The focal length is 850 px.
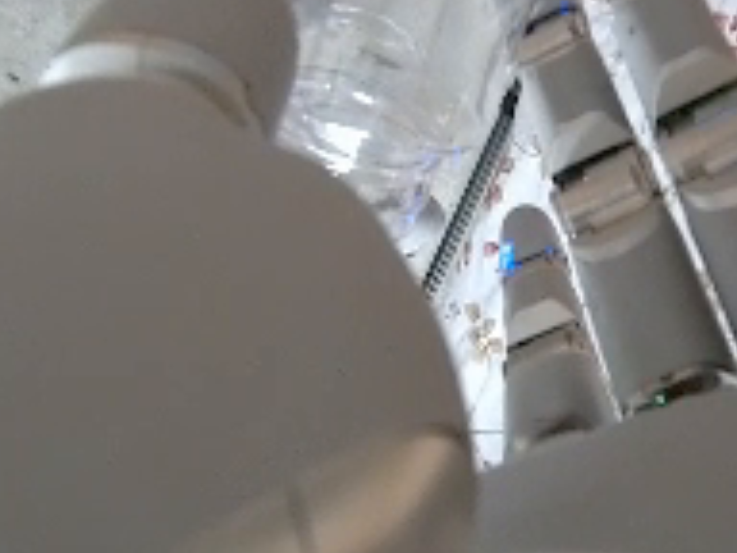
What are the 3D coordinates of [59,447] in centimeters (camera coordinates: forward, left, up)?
(5.2, 1.6, -0.8)

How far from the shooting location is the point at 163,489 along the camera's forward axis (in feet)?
0.166

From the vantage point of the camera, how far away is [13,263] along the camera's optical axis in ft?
0.191

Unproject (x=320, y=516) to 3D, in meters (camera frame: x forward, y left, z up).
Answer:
(0.051, 0.002, -0.012)

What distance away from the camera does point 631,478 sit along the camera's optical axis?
0.212ft

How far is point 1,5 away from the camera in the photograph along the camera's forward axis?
0.733 meters

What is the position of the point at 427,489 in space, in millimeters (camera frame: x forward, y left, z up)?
(54, -4, -12)

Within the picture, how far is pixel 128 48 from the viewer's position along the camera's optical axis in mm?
87

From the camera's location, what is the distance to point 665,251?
111mm

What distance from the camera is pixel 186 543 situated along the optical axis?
4.9cm

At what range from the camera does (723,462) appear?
6.3cm

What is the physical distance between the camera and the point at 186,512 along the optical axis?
5.0 cm
